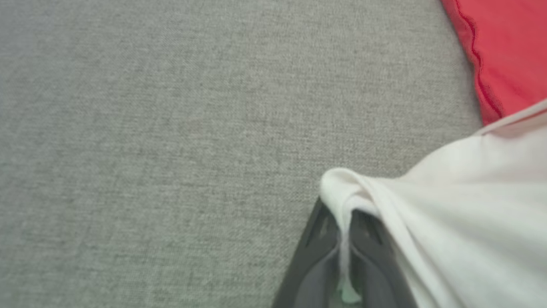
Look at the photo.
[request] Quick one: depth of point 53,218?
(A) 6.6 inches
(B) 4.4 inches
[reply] (B) 4.4 inches
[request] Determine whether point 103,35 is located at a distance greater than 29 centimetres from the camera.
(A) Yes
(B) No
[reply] (B) No
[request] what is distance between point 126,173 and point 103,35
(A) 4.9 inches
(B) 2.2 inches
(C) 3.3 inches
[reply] (C) 3.3 inches
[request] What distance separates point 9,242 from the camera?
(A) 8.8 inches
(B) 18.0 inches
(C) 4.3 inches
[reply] (C) 4.3 inches
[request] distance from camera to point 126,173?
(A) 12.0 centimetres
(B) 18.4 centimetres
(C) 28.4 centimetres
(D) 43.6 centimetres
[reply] (A) 12.0 centimetres
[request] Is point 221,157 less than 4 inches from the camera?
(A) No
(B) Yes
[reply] (A) No
